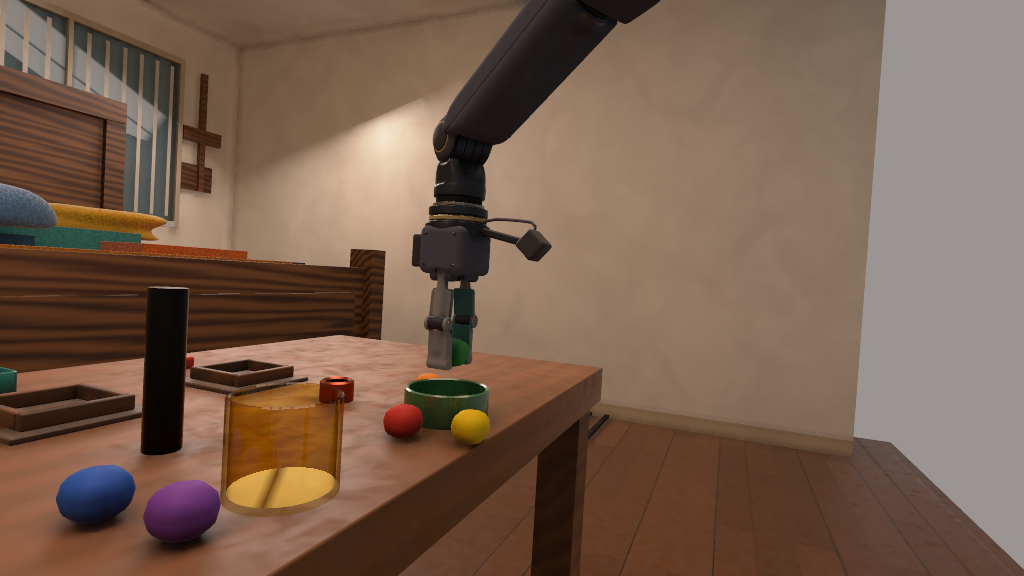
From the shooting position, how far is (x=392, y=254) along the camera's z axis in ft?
14.21

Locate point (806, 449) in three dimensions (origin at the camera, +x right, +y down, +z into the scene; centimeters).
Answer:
(178.9, 98.1, 314.6)

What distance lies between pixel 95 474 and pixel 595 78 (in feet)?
12.52

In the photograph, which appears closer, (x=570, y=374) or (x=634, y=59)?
(x=570, y=374)

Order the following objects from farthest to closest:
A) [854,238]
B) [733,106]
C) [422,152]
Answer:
[422,152], [733,106], [854,238]

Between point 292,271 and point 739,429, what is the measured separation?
2790 millimetres

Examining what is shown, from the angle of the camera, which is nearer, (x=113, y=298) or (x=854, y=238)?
(x=113, y=298)

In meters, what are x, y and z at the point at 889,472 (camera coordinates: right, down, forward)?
(2.072, 1.013, 2.843)

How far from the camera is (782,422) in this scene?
3.21 metres

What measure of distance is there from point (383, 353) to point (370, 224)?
366.5 centimetres

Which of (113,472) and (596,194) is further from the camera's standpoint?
(596,194)

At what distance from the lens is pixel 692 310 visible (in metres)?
3.41

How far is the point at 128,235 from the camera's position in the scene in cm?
242.1

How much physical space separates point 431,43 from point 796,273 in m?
3.21

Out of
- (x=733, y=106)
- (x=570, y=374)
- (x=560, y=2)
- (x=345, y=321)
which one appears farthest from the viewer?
(x=733, y=106)

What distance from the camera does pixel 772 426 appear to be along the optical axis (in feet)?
10.59

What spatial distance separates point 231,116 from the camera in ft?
16.33

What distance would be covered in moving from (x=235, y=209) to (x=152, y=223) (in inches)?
106.03

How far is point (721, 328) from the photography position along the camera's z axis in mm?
3341

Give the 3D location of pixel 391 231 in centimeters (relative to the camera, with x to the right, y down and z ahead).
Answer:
(-100.8, -47.3, 433.4)

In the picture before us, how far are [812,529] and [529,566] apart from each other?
1.23m

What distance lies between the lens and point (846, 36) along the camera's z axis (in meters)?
3.08

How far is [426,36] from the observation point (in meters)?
4.20
